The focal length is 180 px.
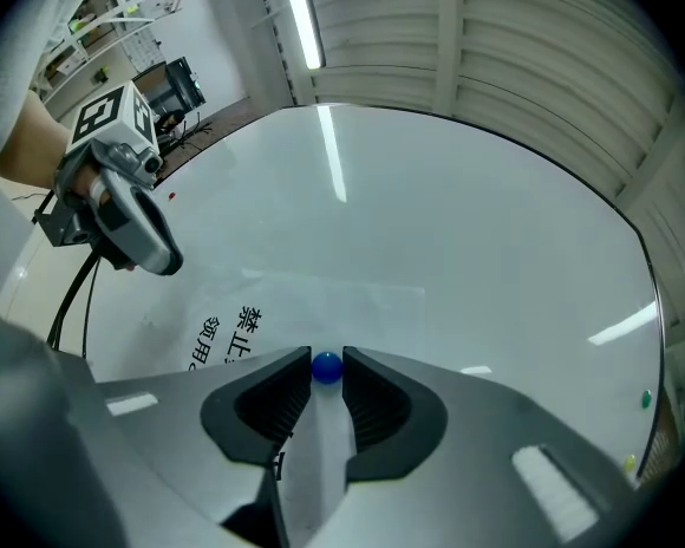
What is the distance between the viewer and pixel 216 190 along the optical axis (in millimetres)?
237

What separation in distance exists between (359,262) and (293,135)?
359 mm

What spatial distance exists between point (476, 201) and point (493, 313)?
0.119 m

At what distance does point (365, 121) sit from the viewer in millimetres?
305

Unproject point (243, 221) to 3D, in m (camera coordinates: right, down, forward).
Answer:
(-0.112, -0.059, 0.181)

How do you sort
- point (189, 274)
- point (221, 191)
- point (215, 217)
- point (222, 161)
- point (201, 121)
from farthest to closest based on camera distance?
point (201, 121)
point (222, 161)
point (221, 191)
point (215, 217)
point (189, 274)

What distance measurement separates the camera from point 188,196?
0.831 ft

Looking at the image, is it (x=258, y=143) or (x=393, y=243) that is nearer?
(x=393, y=243)

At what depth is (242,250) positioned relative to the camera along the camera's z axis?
6.21 inches

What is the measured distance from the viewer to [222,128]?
2258 millimetres

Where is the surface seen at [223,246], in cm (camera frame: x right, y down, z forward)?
(-12.6, -2.8, 16.5)

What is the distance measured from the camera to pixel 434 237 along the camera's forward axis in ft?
0.455

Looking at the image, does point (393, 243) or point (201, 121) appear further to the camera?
point (201, 121)

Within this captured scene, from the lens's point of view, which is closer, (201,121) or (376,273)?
(376,273)

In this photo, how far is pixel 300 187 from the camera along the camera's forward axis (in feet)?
0.650

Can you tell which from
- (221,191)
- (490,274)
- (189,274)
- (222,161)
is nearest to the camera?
(490,274)

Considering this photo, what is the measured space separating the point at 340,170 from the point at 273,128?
0.372 meters

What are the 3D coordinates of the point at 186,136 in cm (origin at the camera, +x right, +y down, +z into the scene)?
(-153.3, -134.5, 109.0)

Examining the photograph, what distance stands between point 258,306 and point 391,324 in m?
0.096

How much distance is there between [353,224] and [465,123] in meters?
0.406

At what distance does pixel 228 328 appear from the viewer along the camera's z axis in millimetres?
119

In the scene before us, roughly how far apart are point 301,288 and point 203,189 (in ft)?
0.991

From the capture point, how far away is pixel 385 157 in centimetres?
21.2
